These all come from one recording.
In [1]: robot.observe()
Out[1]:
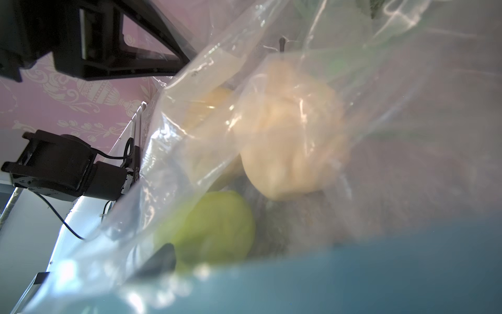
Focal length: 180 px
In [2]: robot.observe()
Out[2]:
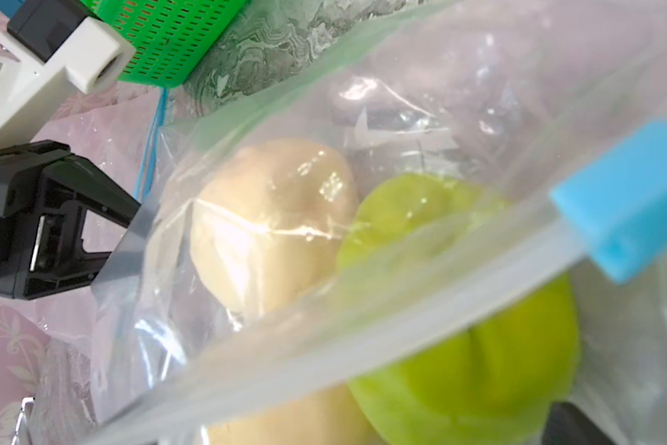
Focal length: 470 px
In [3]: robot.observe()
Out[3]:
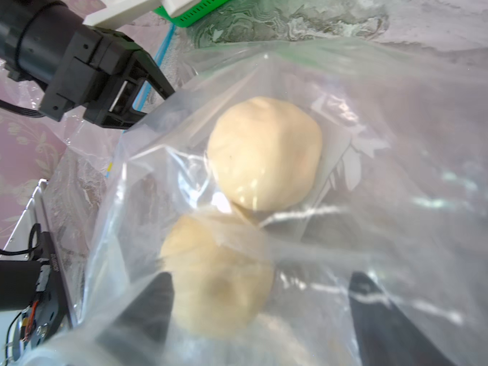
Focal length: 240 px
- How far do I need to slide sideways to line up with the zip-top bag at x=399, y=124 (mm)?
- 91 millimeters right
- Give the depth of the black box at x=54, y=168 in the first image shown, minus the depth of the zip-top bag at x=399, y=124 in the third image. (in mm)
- 107 millimeters
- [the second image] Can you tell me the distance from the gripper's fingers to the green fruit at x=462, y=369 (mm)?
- around 32 millimeters
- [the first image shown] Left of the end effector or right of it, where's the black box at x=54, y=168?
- left
